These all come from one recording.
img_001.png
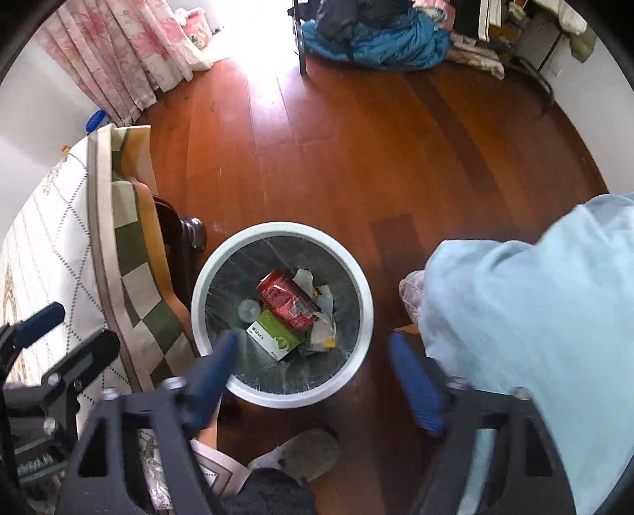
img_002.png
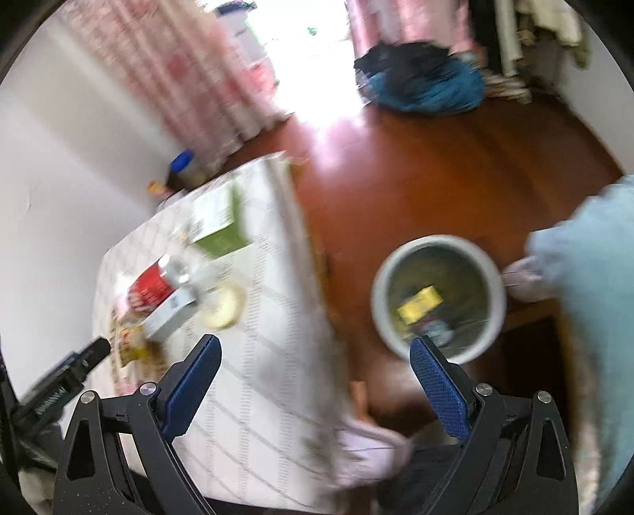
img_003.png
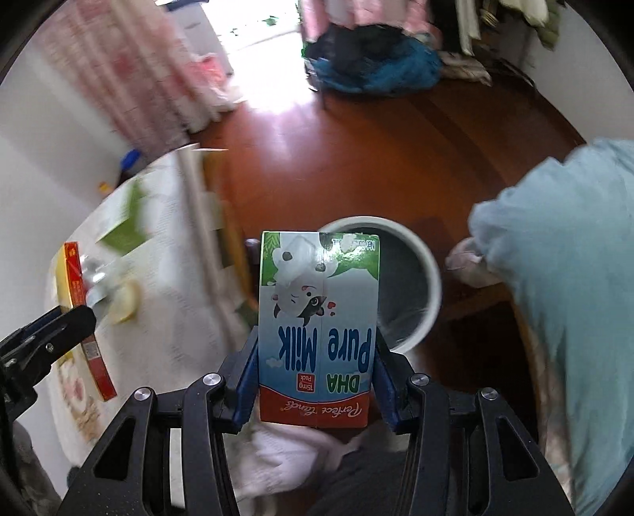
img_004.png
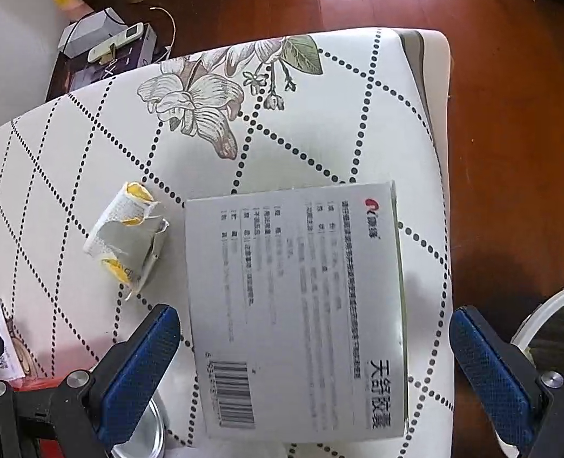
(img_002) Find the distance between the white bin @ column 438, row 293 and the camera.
Somewhere near 588 mm.

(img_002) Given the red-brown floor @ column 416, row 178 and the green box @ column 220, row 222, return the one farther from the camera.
The red-brown floor is more distant.

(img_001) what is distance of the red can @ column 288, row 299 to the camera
It's about 392 mm away.

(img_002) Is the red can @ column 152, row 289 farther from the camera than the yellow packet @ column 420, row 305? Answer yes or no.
no

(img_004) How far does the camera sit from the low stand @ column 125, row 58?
Maybe 631 mm.

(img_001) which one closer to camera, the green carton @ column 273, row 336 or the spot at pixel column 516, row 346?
The spot at pixel column 516, row 346 is nearer.

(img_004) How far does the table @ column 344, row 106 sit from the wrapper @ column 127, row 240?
Straight line: 129 mm.

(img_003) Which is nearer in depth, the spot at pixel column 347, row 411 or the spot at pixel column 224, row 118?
That would be the spot at pixel column 347, row 411.

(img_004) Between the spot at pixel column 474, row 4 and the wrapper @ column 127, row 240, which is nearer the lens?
The nearer one is the wrapper @ column 127, row 240.

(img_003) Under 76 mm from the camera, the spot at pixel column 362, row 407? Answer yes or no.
no

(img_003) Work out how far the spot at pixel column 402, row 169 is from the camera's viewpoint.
765 mm, roughly.

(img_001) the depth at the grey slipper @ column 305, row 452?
Looks like 435 mm.

